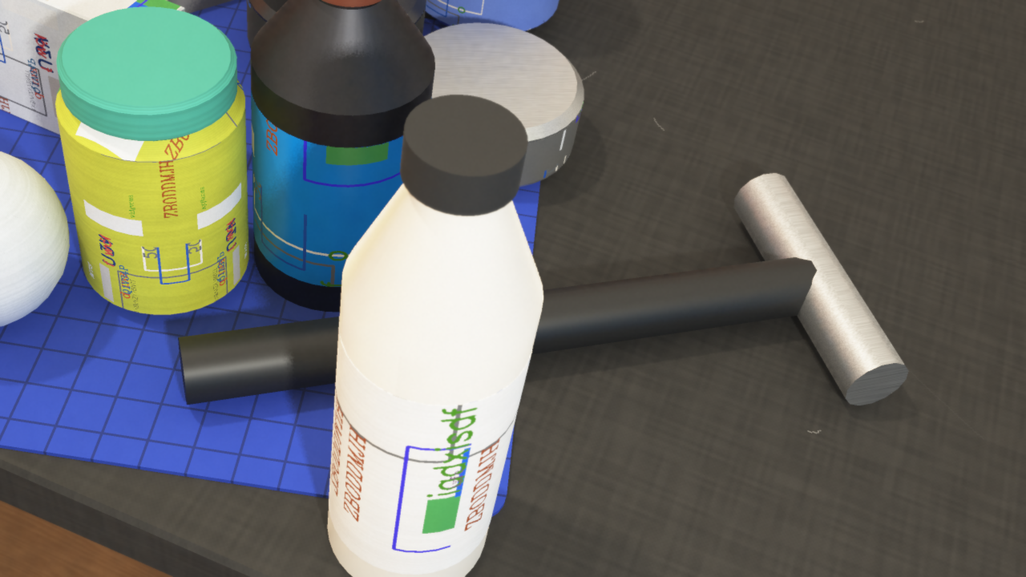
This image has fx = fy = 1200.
> Which lies at the greater depth: the jar located at (155,158) or the bottle located at (433,349)?
jar
> In this picture, how far from the camera is point (547,240), in inches? Just the number.
20.7
> Please compute the straight-line distance between the jar located at (155,158) and the hammer located at (618,314). Measure in inches. Just the number.
7.2
> Is point (152,437) set back farther from the camera than point (506,439)?
Yes.
